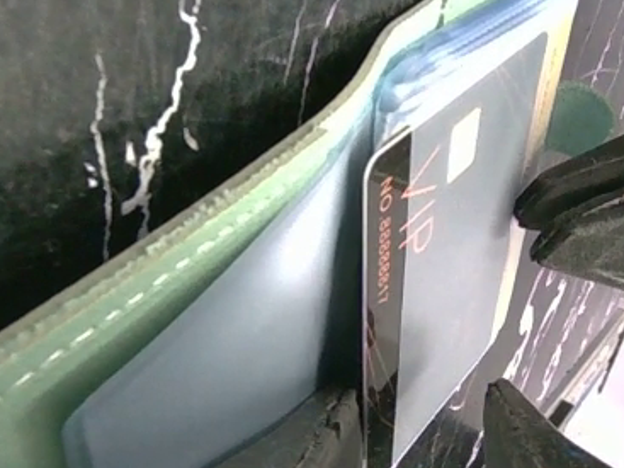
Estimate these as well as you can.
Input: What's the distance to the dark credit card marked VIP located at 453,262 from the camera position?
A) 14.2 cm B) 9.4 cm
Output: A) 14.2 cm
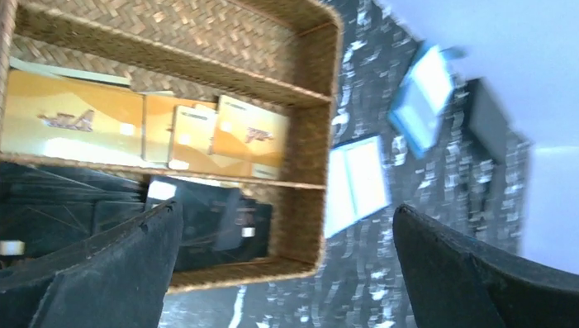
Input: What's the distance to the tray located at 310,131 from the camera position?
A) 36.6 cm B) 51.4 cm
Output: A) 36.6 cm
